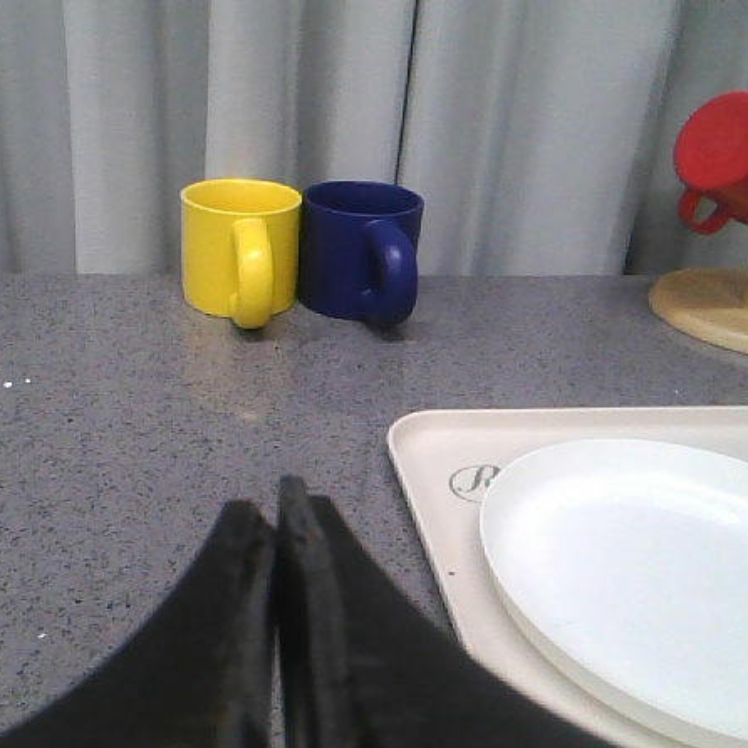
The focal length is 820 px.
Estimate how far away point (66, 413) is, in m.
0.475
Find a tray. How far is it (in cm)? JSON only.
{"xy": [448, 453], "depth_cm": 44.9}
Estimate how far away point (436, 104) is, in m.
0.617
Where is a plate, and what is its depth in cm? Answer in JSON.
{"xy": [649, 561], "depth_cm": 37.5}
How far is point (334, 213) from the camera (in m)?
0.573
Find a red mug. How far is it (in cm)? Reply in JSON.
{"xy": [743, 146], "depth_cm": 51.1}
